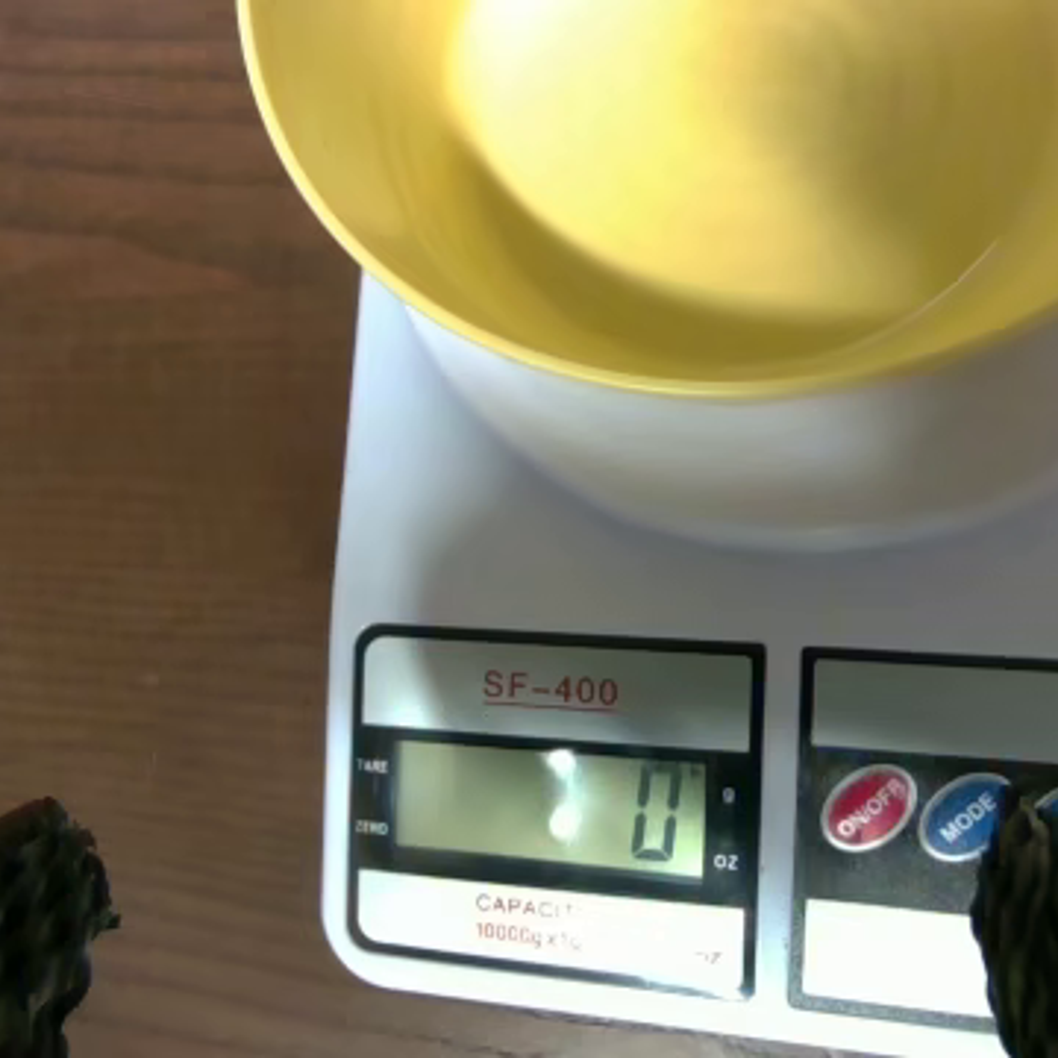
**Question:** Which piece, left or right, would the red button at [871, 797] land in if the picture were sliced top to bottom at a point between the red button at [871, 797] and the display?
**Answer:** right

**Question:** If a sideways scanning beam hits the red button at [871, 797] after the display, is it travelling toward the left or right?
**Answer:** right

